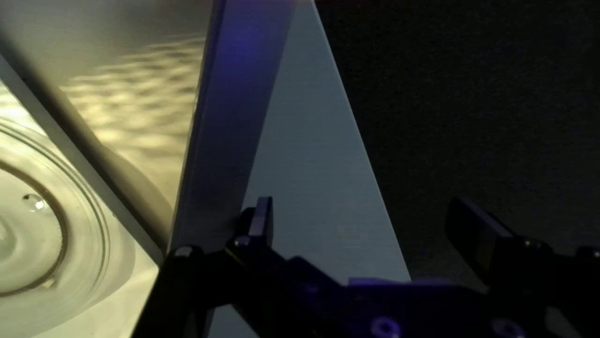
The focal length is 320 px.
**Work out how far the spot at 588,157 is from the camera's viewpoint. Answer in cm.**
186 cm

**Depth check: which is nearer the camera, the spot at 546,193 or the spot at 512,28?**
the spot at 512,28

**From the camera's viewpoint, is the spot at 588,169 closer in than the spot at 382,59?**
no

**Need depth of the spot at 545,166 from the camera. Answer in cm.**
183 cm

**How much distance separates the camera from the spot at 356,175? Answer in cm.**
45 cm

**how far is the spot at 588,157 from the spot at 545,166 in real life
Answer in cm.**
28 cm

